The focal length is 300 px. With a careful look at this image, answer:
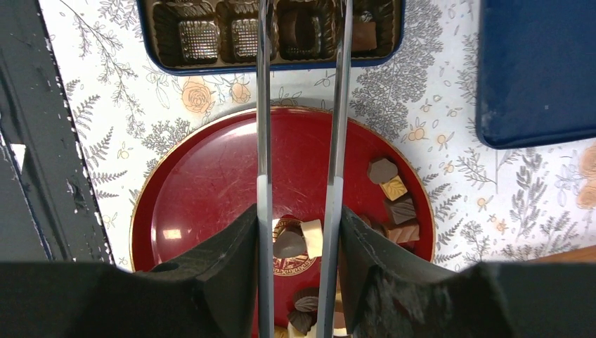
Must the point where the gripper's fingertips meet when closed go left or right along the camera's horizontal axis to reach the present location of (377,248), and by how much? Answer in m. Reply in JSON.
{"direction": "right", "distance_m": 0.023}

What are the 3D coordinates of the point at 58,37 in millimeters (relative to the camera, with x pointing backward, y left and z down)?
(-255, 205, -114)

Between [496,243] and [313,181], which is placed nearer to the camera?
[313,181]

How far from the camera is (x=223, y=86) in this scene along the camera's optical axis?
27.5cm

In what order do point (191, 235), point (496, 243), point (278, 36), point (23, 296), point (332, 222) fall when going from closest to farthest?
point (23, 296) < point (332, 222) < point (278, 36) < point (191, 235) < point (496, 243)

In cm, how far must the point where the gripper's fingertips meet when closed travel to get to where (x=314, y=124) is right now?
15.0

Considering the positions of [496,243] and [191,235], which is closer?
[191,235]

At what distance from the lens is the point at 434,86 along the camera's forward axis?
0.285 m

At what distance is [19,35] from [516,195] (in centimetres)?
49.5

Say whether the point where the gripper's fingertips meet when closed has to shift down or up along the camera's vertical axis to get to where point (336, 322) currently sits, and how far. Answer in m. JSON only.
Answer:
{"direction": "down", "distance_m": 0.141}

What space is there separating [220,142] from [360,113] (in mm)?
136

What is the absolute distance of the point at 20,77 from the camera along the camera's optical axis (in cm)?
26.1

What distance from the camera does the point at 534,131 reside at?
302 millimetres

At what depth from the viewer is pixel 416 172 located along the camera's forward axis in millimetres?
311

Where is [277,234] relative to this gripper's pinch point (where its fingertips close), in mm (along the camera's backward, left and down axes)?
(-167, 23, 46)

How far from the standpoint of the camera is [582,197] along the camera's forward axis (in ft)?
1.087

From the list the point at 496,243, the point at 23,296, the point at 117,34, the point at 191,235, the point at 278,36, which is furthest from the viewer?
the point at 496,243

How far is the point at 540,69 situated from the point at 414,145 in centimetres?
13.4

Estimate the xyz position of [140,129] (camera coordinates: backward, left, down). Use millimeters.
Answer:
(-282, 150, -40)

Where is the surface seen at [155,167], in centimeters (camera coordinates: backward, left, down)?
(-26.6, 12.7, -0.4)

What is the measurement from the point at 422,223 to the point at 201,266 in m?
0.278

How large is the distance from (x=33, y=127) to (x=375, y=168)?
0.318 metres

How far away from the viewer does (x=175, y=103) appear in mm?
276

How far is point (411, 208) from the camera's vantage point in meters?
0.303

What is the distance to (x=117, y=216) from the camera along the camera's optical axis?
306 millimetres

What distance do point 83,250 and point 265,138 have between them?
11.84 inches
